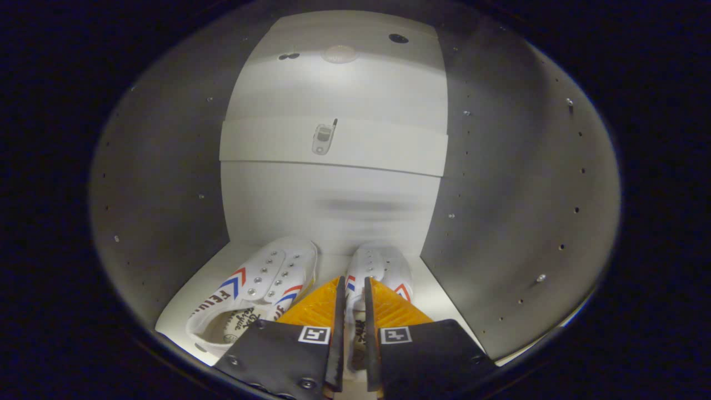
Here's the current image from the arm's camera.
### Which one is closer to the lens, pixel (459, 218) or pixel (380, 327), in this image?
Pixel (380, 327)

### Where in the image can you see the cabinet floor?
(439, 300)

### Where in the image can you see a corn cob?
Corn cob not found

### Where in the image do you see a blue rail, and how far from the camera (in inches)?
No blue rail in this image

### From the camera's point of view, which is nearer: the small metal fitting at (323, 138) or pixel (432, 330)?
Pixel (432, 330)

